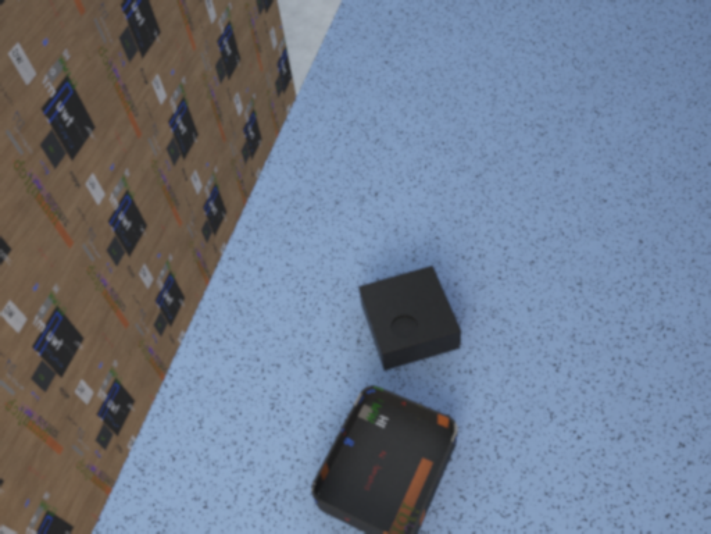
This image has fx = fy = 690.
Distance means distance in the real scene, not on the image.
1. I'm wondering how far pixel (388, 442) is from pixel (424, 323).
approx. 10.5 centimeters
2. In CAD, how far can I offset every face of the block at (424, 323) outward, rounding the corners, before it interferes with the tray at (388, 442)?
approx. 2.6 centimeters
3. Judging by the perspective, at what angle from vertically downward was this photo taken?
approx. 36°
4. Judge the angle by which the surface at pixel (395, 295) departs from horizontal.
approx. 0°
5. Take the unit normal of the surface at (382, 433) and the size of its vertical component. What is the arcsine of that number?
approx. 90°
